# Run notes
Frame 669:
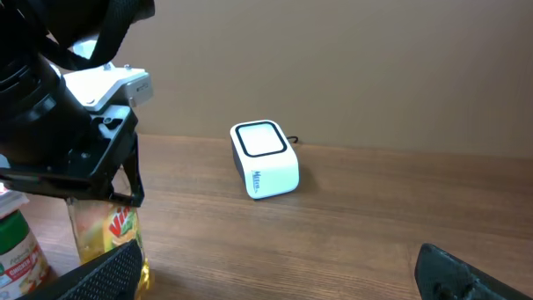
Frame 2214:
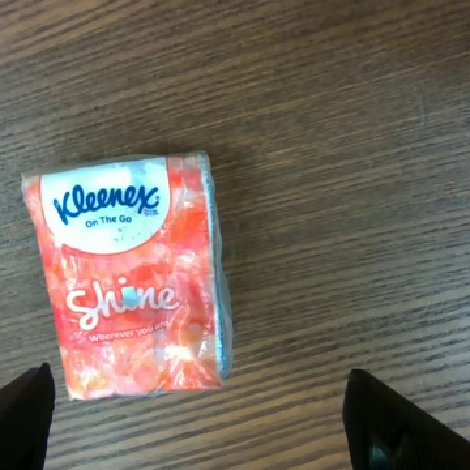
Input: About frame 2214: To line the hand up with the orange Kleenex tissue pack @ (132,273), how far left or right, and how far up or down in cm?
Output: 1.9 left, 0.9 up
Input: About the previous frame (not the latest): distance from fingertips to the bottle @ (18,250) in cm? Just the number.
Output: 32.8
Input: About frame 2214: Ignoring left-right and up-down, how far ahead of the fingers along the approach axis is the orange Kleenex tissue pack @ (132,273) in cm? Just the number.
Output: 3.6
